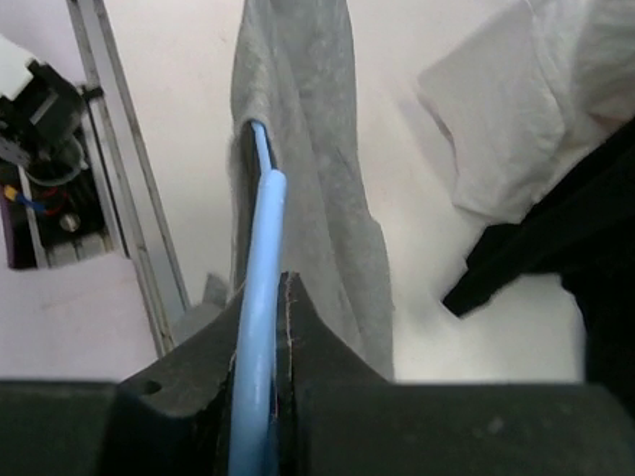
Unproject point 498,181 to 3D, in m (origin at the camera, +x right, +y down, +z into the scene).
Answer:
(0.183, -0.058, 0.576)

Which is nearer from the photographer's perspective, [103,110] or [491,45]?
[491,45]

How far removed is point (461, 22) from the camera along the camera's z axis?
0.773 meters

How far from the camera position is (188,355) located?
87mm

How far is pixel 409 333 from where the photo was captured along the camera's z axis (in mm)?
590

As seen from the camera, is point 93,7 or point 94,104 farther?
point 93,7

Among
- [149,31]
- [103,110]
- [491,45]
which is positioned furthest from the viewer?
[149,31]

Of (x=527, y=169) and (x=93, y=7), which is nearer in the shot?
(x=527, y=169)

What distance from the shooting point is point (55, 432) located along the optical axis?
0.102 feet

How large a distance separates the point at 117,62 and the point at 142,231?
9.59 inches

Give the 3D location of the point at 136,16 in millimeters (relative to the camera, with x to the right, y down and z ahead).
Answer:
(-244, -297, 739)

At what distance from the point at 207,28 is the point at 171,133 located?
173mm

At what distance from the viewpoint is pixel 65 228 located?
0.599m

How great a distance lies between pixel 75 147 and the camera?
1.951ft

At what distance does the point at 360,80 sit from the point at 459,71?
0.174 meters

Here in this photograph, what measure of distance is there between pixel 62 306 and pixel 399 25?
1.812 feet

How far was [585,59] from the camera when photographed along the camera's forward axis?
1.576 feet

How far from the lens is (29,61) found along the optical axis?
497 millimetres

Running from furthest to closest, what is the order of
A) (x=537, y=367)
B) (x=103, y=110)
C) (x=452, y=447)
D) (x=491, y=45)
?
(x=103, y=110) > (x=537, y=367) > (x=491, y=45) > (x=452, y=447)

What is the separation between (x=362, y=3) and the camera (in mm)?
775

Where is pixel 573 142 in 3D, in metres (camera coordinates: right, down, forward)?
(0.286, -0.107, 0.634)

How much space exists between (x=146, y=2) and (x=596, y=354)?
69.8 centimetres

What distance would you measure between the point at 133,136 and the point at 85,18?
21.0 centimetres
